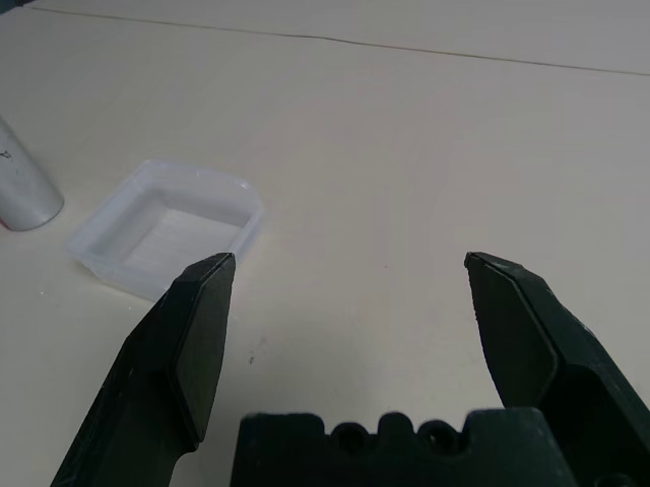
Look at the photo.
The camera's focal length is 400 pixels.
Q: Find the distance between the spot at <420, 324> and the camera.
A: About 22.1 centimetres.
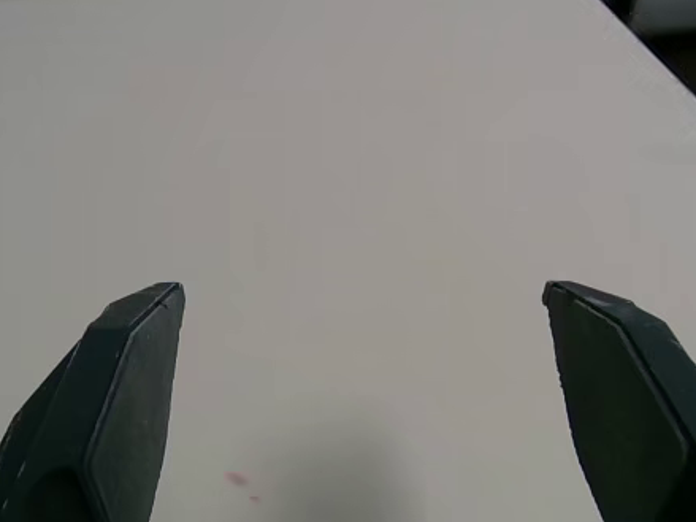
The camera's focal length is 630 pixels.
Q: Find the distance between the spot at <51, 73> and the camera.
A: About 31.9 centimetres.
